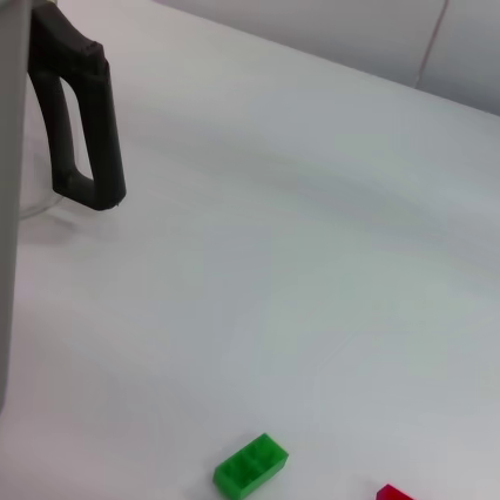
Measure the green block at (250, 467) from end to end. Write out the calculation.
Actual size ≈ 3.3 cm
Opposite edges: (220, 491), (278, 445)
Size in the image = √((278 - 220)² + (491 - 445)²) = 74 px
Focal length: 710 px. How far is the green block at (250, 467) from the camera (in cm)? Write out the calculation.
Distance = focal length × actual size / size in the image = 710 × 3.3 / 74 = 31.7 cm
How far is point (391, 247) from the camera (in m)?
0.49
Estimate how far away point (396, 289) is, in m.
0.46
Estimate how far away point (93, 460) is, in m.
0.31
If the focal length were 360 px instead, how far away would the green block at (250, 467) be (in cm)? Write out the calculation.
Distance = focal length × actual size / size in the image = 360 × 3.3 / 74 = 16.1 cm
